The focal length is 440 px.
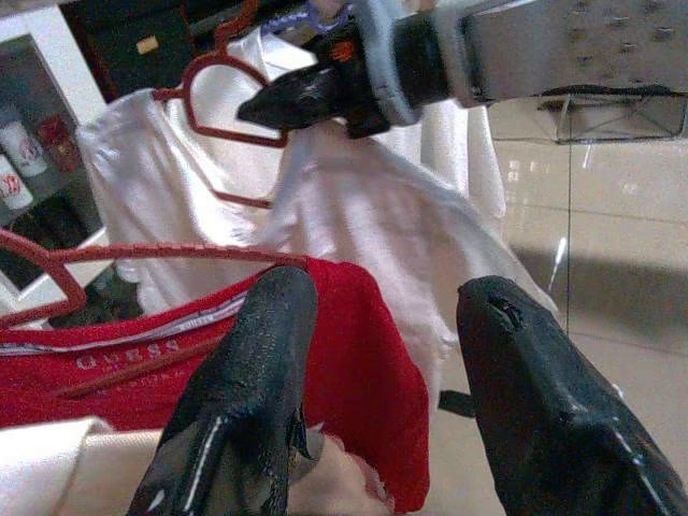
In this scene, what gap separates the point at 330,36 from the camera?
0.777ft

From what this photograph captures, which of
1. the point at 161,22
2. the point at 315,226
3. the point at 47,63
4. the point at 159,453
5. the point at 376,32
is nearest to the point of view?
the point at 159,453

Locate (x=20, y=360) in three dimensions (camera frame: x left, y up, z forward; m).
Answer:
(0.179, -0.056, 0.241)

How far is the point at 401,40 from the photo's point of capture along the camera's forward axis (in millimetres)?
224

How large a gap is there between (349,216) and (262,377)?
0.249m

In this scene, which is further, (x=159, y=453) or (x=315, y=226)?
(x=315, y=226)

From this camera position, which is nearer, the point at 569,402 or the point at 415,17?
the point at 569,402

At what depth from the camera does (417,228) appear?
1.024ft

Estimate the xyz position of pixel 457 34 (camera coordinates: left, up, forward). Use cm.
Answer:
(-5.4, 10.9, 21.1)

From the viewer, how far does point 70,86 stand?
0.696m

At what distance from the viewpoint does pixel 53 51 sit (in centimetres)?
65.9

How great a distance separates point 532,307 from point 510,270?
0.264 metres

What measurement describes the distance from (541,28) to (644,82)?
0.050m

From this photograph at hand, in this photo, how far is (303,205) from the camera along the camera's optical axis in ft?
1.000

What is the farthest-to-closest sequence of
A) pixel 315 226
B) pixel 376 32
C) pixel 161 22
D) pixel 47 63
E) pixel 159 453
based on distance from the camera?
pixel 161 22 → pixel 47 63 → pixel 315 226 → pixel 376 32 → pixel 159 453

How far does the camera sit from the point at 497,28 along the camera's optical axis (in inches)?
7.89

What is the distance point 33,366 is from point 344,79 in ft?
0.772

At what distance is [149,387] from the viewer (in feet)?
0.825

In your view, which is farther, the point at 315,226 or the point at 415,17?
the point at 315,226

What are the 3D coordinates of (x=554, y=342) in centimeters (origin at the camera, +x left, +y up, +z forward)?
(-3.3, -1.3, 6.9)

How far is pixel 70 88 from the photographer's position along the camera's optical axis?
698 mm

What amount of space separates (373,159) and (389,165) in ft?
0.037

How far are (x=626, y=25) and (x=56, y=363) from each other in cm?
32.5
